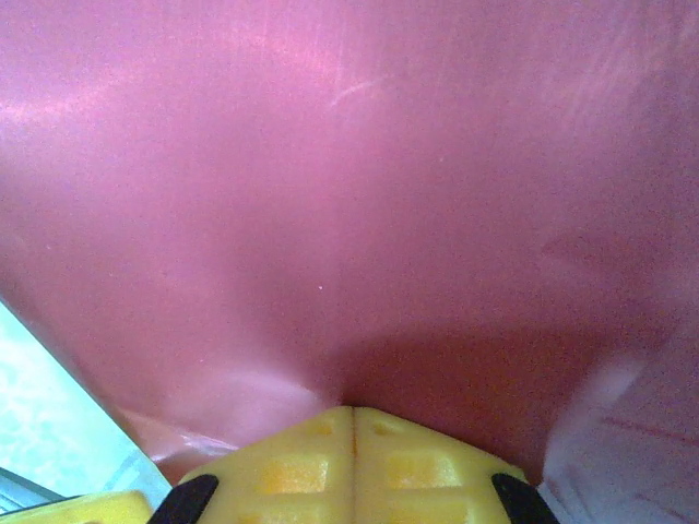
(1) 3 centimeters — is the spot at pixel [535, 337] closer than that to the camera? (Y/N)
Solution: N
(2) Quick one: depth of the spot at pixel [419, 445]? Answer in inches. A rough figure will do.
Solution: 3 inches
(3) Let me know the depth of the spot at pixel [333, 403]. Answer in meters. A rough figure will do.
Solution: 0.09 meters
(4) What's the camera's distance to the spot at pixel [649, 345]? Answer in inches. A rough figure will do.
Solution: 2 inches
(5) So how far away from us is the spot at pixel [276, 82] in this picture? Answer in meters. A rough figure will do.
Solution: 0.06 meters
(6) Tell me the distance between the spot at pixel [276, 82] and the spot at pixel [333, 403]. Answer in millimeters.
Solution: 63 millimeters
